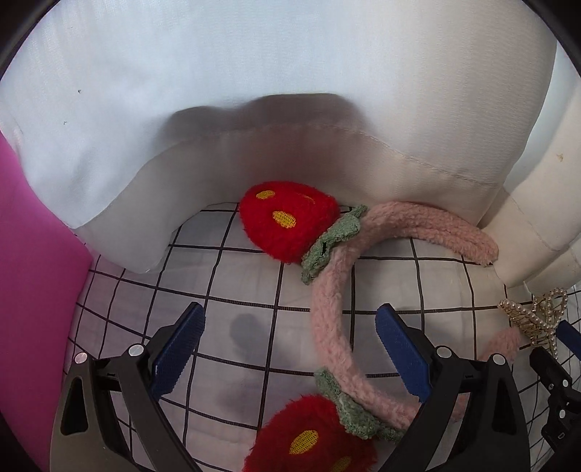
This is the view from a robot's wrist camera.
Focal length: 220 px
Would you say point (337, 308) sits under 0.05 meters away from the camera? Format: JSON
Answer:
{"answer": false}
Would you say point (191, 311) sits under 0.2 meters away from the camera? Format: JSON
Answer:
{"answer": true}
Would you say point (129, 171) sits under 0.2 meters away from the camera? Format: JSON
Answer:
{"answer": true}
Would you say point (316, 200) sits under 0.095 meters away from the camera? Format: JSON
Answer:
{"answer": false}
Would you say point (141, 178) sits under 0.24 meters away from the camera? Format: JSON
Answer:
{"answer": true}
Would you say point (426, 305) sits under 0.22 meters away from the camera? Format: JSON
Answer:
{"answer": true}
